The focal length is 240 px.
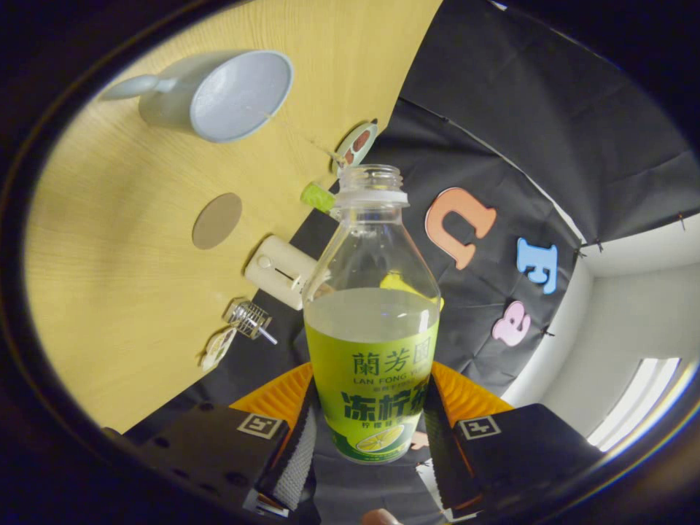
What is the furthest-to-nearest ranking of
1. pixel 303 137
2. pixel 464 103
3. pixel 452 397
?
pixel 464 103 → pixel 303 137 → pixel 452 397

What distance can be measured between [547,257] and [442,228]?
0.656 metres

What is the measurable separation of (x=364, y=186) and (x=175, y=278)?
41.5 centimetres

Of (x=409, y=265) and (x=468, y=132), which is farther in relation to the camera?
(x=468, y=132)

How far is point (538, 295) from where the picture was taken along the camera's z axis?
0.883 metres

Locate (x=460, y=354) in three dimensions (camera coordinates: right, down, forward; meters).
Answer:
(0.464, 0.452, 0.854)

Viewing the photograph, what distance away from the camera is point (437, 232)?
831 mm

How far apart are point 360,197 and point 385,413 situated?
0.110 m

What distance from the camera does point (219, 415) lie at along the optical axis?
61mm

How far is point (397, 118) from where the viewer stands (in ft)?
2.555

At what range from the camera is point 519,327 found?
0.872 meters

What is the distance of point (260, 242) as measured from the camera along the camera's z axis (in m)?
0.642

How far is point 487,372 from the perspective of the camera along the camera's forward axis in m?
0.864

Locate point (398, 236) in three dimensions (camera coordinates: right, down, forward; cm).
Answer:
(2.0, -1.2, 9.5)

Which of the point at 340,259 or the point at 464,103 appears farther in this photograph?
the point at 464,103

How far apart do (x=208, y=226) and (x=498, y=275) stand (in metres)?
1.030

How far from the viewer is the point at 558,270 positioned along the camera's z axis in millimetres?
889

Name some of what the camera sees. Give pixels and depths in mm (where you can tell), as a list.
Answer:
- bright strip light [634,393]
- round brown coaster [216,220]: 377 mm
- wooden table [121,256]
- clear bottle [372,291]
- light grey cup [223,95]
